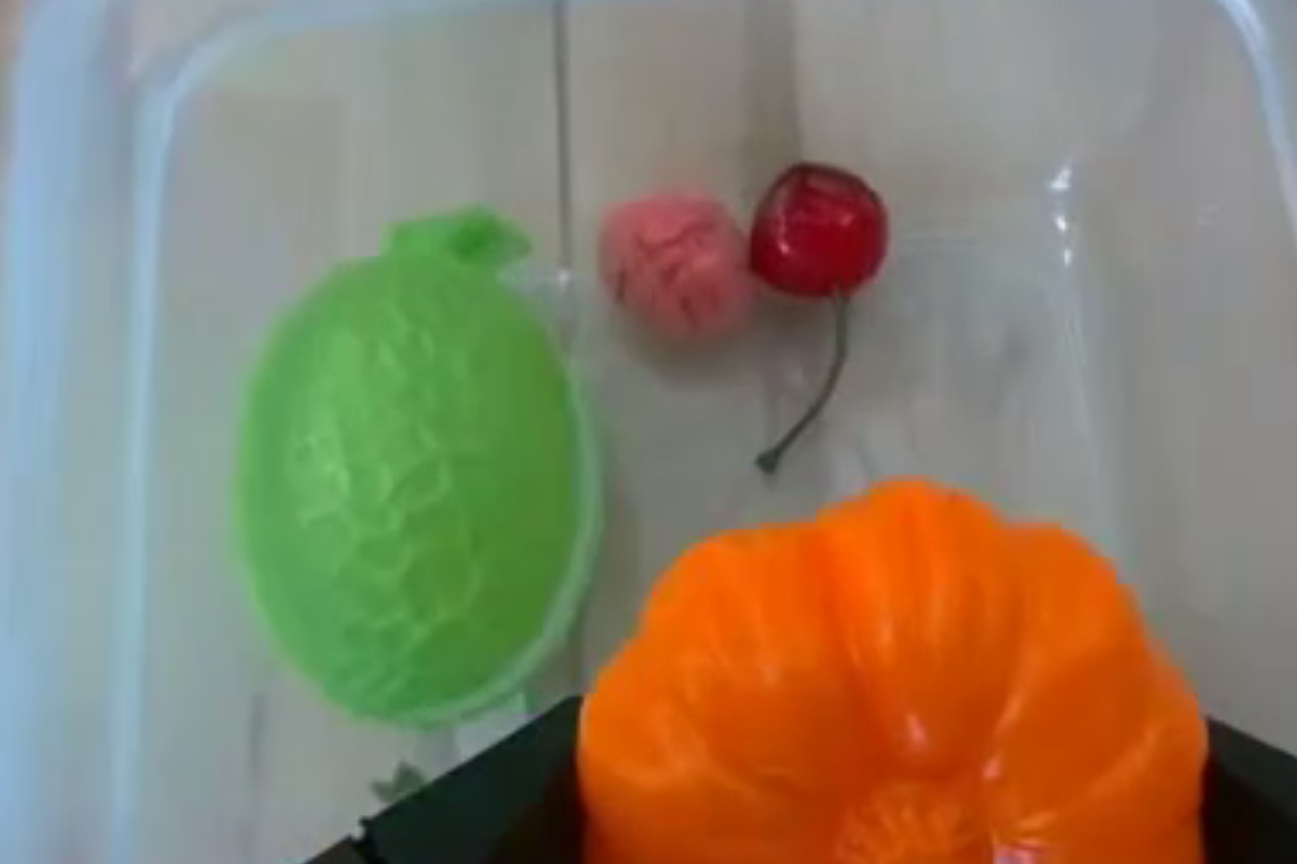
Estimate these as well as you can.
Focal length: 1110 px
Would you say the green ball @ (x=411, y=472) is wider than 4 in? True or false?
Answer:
false
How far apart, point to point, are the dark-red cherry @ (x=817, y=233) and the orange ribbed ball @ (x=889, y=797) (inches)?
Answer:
4.7 in
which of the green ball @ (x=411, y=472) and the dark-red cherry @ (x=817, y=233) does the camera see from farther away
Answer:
the dark-red cherry
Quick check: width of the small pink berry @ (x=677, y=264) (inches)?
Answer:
1.0 in
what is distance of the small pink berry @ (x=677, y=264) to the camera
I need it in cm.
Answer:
18.4 cm
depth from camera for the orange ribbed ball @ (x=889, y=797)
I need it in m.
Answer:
0.086 m
